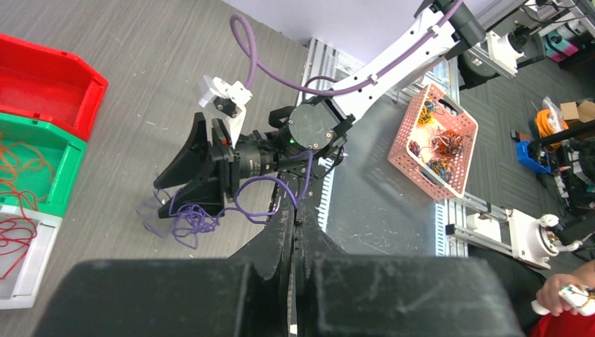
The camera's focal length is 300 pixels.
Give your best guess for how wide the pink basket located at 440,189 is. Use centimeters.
Approximately 22.6 cm.

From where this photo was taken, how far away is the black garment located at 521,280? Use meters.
Estimated at 0.838 m.

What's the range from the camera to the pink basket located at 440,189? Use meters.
That's 0.791 m.

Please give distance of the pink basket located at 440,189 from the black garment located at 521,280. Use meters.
About 0.362 m.

